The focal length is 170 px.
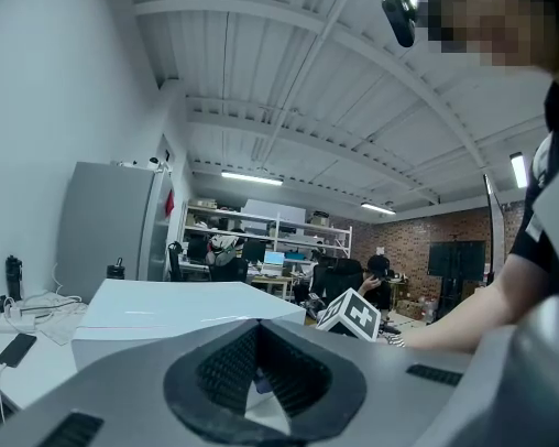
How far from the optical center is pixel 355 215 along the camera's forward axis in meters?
4.77

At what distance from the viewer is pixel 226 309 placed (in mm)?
306

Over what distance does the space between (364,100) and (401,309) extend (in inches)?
170.84

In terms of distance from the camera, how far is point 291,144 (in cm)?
273.4

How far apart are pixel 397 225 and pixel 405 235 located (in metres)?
0.39

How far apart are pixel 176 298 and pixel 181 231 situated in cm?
319.6

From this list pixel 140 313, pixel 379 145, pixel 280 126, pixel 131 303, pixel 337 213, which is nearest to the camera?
pixel 140 313

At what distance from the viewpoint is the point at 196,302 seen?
31.6cm

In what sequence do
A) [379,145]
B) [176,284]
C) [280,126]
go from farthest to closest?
[379,145]
[280,126]
[176,284]

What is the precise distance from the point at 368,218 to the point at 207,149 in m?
4.66

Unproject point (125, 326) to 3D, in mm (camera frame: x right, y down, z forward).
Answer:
(-210, 141, 147)

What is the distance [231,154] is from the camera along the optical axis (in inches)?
123.78

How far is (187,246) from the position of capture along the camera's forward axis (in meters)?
2.83

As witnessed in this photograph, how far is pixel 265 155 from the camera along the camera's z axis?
2890 mm

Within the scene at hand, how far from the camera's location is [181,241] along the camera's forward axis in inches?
116.38

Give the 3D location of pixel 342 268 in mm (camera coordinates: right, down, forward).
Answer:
(691, 469, 1728)

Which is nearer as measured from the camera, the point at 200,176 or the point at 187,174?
the point at 187,174

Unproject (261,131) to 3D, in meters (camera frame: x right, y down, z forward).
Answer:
(-0.227, -1.289, 2.193)

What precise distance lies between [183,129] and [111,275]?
2137 mm

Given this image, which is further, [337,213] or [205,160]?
[337,213]

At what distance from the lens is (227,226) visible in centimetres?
363.8

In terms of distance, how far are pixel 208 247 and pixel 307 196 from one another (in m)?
3.35

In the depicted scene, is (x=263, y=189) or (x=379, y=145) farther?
(x=263, y=189)
